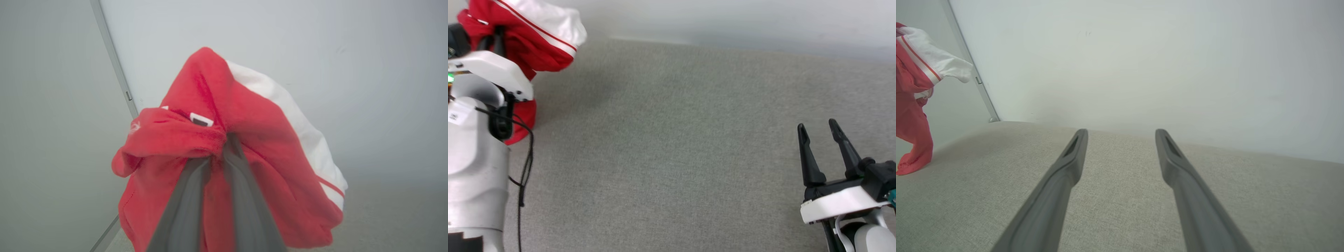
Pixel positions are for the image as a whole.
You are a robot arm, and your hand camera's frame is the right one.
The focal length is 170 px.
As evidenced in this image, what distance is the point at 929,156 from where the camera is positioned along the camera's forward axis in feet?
1.259

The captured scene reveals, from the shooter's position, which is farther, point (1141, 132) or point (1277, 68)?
point (1141, 132)

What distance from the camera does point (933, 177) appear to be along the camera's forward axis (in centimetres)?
34.1

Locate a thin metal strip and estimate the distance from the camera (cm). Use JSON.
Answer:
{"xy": [985, 96], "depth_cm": 87.6}

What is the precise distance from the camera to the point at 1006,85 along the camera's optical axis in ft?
2.637

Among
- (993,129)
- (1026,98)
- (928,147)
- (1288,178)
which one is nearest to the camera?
(1288,178)

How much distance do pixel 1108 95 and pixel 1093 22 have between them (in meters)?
0.237

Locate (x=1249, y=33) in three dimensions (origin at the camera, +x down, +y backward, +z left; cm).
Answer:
(-22.2, -40.8, -32.3)

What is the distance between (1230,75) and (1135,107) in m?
0.299

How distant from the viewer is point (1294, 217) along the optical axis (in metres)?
0.216

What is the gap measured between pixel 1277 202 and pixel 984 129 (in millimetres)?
756

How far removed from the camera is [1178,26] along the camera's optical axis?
0.457 m

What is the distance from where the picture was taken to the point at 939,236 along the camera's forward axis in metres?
0.226

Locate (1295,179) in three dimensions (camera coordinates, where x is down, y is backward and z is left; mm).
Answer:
(97, -277, -305)

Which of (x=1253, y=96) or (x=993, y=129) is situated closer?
(x=1253, y=96)

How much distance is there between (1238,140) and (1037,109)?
0.814 meters

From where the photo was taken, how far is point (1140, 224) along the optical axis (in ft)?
0.738

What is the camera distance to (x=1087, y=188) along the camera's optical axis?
0.284 metres
